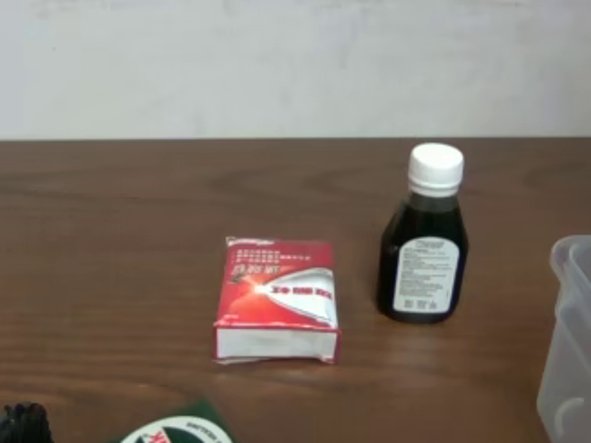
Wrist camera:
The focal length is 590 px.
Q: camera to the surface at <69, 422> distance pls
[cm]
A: 30.2 cm
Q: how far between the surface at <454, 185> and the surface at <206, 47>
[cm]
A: 32.5 cm
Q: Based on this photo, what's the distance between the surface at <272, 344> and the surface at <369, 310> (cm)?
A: 7.9 cm
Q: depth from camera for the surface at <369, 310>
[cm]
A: 38.1 cm
